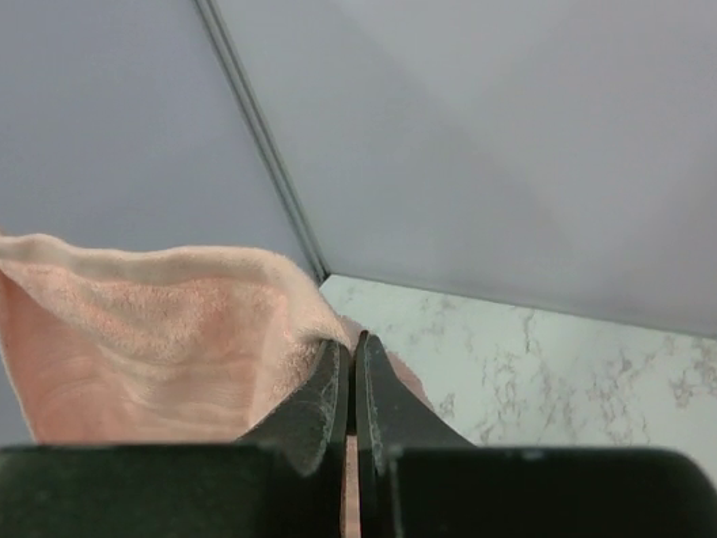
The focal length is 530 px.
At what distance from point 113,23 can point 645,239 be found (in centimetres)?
87.1

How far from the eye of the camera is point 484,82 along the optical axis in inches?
29.39

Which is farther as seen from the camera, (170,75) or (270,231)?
(270,231)

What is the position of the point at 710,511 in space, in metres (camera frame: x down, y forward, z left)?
(0.015, 0.032, -0.021)

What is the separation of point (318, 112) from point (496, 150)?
13.35 inches

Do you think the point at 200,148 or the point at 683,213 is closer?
the point at 683,213

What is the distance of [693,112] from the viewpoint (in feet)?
2.033

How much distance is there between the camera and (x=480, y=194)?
871 mm

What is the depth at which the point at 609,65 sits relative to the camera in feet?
2.103

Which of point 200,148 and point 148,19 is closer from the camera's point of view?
point 148,19

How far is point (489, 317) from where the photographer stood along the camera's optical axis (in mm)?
953

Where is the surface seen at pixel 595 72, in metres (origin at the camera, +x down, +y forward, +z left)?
(-0.243, 0.654, -0.294)

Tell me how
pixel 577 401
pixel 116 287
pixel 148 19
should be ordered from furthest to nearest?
pixel 148 19, pixel 577 401, pixel 116 287

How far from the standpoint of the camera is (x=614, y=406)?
729 millimetres

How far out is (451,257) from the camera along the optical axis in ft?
3.288

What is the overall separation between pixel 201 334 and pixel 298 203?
966mm

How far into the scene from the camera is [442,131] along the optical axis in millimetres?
837

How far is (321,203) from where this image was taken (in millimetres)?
1119

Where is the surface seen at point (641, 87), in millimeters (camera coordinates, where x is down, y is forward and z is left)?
(-219, 635, -342)

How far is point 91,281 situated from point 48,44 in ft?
2.327

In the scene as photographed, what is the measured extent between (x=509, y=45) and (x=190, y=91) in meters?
0.565

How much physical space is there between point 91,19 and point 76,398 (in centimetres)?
73.7

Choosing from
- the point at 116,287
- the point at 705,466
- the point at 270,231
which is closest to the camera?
the point at 116,287
